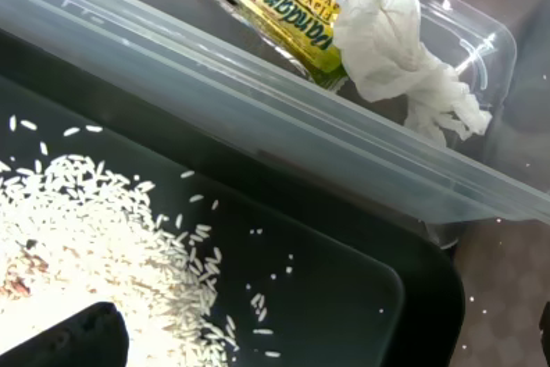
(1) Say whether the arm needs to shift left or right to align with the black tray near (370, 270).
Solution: Right, judging by the image.
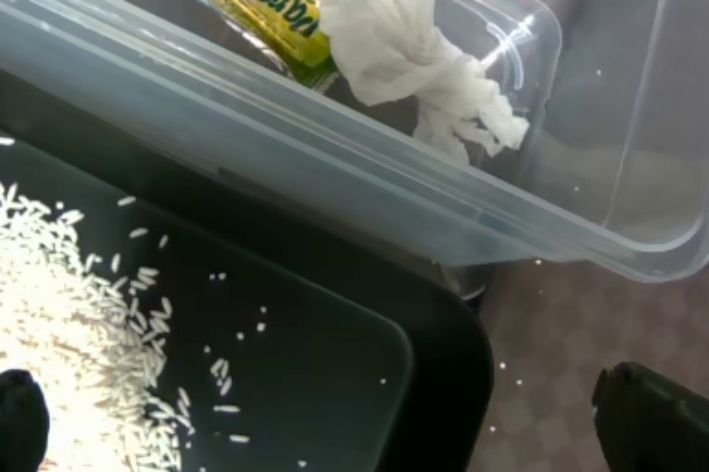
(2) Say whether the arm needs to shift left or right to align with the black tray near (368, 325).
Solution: Right, judging by the image.
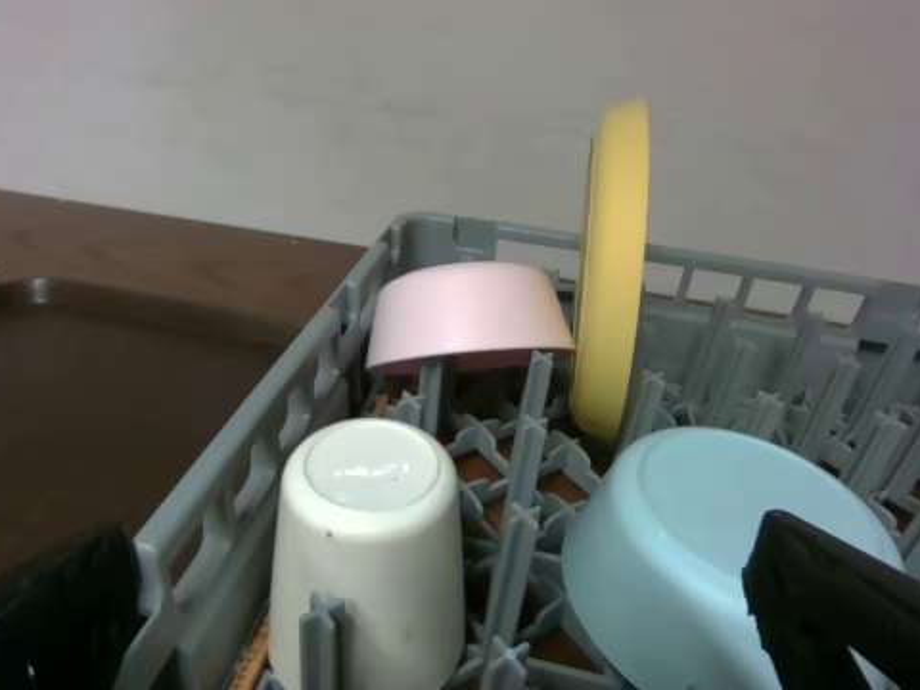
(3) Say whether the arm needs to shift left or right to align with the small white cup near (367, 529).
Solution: Left, judging by the image.
